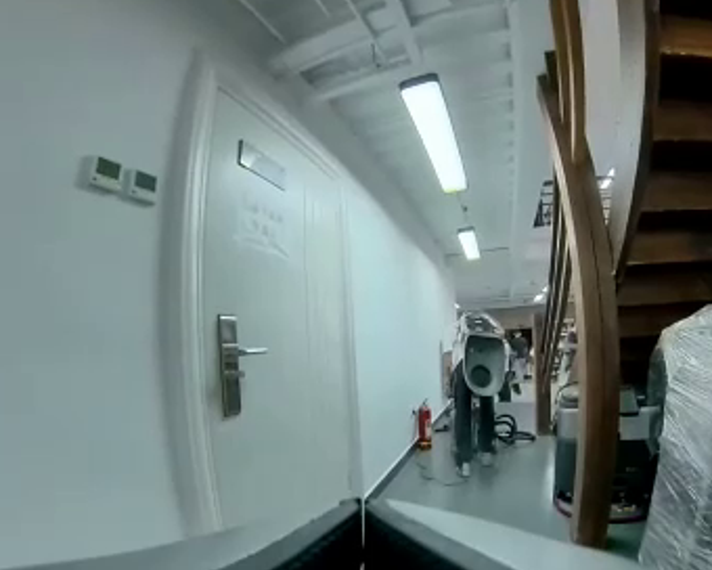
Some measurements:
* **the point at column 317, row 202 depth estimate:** 1.95 m
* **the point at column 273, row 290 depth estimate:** 1.46 m
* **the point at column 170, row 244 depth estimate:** 1.01 m
